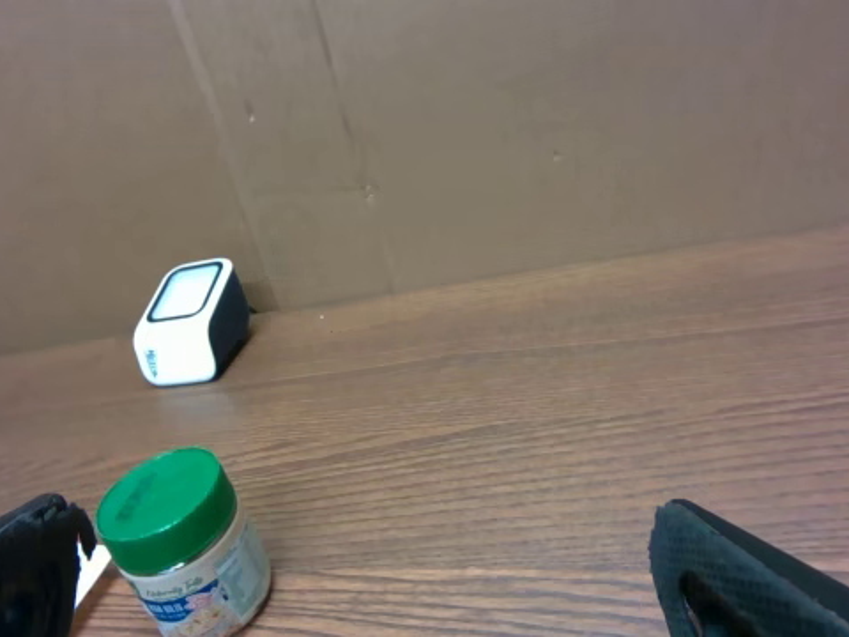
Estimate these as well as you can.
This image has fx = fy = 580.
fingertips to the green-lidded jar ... 0.207 m
